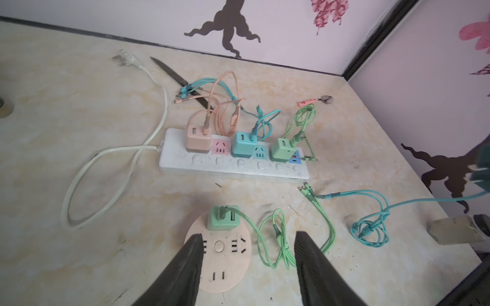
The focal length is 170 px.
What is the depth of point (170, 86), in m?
0.416
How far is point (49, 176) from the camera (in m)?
0.250
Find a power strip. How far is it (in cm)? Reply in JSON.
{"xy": [215, 163], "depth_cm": 31.6}
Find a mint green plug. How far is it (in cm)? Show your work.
Pixel: (223, 220)
Edges: (207, 218), (239, 217)
Size in pixels = √((239 - 207)² + (218 - 217)²) = 32 px
True size ≈ 4.3 cm
Distance from the camera = focal length × true size / size in pixels = 170 × 4.3 / 32 = 22.8 cm
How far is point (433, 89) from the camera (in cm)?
59.3
